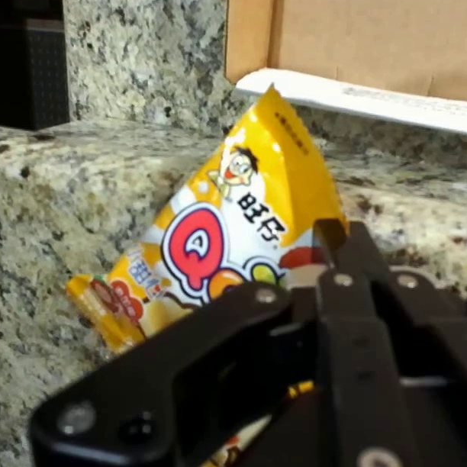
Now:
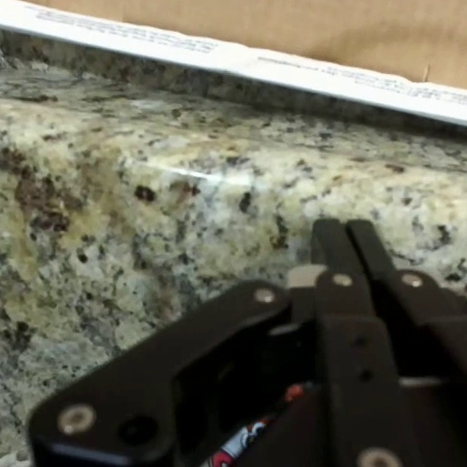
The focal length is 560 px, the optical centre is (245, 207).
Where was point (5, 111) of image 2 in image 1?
[394, 204]
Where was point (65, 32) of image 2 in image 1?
[384, 109]
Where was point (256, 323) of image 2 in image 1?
on the gripper
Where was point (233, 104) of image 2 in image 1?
out of view
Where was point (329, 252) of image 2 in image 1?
on the gripper
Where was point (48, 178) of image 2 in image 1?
[459, 286]
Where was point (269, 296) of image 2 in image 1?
on the gripper
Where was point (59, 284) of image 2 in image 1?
hidden
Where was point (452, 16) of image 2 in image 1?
out of view
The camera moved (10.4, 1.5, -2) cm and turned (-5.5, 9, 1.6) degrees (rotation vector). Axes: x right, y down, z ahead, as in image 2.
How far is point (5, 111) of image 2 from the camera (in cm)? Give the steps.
In image 1: (394, 204)
Lens distortion: small
Corrected for the turn = (394, 204) rotated by (5.5, -9, -1.6) degrees = (302, 148)
Shift in x = 302 - 5 = 297 px
Pixels from centre = 302 - 245 = 57 px
Depth = (focal length * move right - pixels from centre * move ahead) / shift = (560 * 10.4 - 57 * (-2)) / 297 = (5824 - (-114)) / 297 = 5938 / 297 = 20.0 cm
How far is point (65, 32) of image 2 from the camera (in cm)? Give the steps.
In image 1: (384, 109)
Lens distortion: small
Corrected for the turn = (384, 109) rotated by (5.5, -9, -1.6) degrees = (292, 53)
Shift in x = 292 - 65 = 227 px
Pixels from centre = 292 - 245 = 47 px
Depth = (focal length * move right - pixels from centre * move ahead) / shift = (560 * 10.4 - 47 * (-2)) / 227 = (5824 - (-94)) / 227 = 5918 / 227 = 26.1 cm
